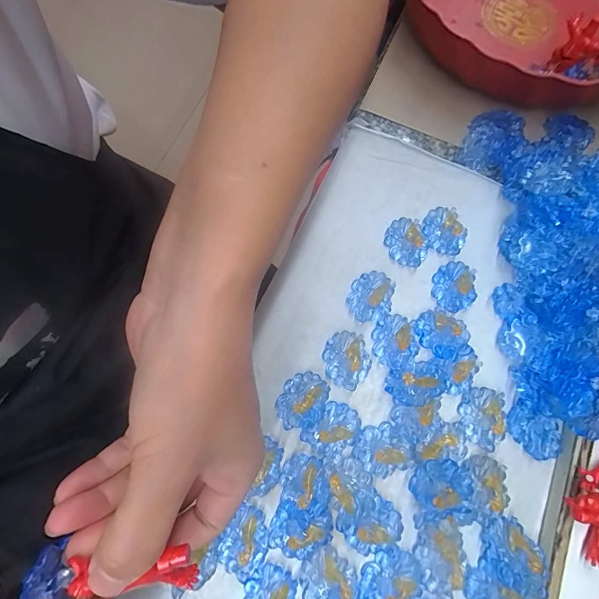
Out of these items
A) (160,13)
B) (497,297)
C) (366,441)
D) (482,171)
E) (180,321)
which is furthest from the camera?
(160,13)

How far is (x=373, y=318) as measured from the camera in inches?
9.54

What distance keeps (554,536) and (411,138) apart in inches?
11.29

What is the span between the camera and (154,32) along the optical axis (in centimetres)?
60.0

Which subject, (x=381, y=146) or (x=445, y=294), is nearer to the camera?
(x=445, y=294)

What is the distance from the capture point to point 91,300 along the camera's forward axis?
0.801 feet

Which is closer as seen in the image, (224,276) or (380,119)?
(224,276)

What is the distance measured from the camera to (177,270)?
0.12 meters

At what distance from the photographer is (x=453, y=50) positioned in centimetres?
26.7

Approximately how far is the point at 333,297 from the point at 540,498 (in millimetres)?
179

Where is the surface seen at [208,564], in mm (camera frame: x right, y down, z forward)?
(-53, 153, 197)

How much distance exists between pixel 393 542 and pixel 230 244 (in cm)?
19.4

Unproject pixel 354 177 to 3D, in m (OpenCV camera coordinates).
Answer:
(0.044, -0.096, 0.275)

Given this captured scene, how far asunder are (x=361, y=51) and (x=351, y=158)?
11.6 centimetres

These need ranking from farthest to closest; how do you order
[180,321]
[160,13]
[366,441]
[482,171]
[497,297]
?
[160,13] > [482,171] > [497,297] > [366,441] > [180,321]

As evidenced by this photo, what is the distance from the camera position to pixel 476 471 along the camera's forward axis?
8.42 inches

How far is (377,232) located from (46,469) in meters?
0.32

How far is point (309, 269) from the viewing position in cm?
25.4

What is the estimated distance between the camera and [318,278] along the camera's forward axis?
0.25 m

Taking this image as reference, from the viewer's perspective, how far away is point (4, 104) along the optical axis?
0.16 metres

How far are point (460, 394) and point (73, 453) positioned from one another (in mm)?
292

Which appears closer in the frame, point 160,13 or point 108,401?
point 108,401

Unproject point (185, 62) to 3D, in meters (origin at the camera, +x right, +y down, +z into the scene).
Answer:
(-0.198, -0.414, 0.611)
